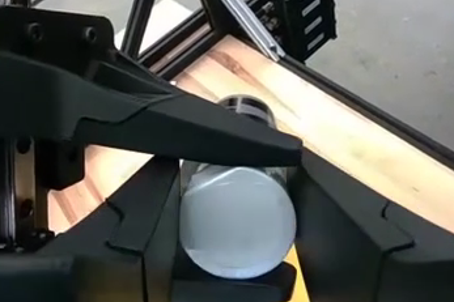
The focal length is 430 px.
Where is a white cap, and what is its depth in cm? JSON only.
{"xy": [237, 230], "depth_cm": 9.1}
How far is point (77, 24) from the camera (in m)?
0.124
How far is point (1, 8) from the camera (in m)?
0.099
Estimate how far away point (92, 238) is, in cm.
6.1
